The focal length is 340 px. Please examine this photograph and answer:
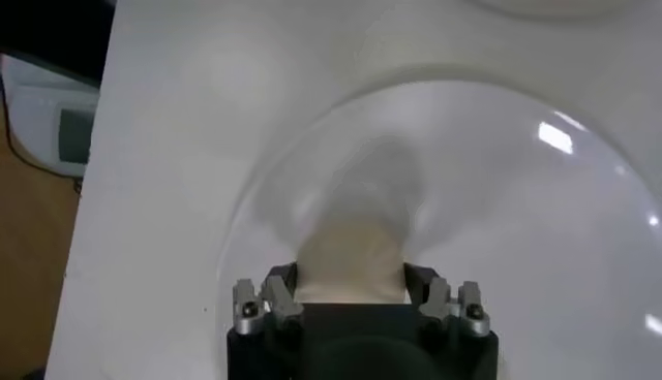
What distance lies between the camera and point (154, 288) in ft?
0.848

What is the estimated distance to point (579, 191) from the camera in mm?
242

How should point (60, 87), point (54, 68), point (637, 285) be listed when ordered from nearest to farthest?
point (637, 285)
point (54, 68)
point (60, 87)

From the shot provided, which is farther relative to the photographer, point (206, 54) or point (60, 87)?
point (60, 87)

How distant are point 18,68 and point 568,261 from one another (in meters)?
1.118

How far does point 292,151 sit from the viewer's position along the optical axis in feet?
0.793

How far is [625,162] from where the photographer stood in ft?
0.803

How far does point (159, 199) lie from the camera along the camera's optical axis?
0.861 ft

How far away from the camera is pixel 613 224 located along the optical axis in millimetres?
242

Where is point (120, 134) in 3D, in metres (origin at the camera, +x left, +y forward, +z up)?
(0.170, 0.266, 0.045)

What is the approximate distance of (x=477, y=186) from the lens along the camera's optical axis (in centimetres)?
25.1

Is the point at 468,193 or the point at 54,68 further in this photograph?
the point at 54,68

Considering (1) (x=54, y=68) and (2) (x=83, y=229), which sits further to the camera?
(1) (x=54, y=68)

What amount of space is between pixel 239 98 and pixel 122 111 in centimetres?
9.4

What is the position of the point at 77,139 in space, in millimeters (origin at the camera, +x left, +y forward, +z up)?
(611, 795, 122)

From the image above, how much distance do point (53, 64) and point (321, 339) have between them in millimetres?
786

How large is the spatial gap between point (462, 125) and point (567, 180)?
0.279 feet

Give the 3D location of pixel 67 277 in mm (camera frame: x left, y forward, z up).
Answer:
(207, 259, -66)

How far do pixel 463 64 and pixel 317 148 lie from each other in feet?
0.435

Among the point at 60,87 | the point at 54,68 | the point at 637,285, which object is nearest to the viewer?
the point at 637,285

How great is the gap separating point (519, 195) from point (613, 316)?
0.359 feet

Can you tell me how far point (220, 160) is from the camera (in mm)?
263

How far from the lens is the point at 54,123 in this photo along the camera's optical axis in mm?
793
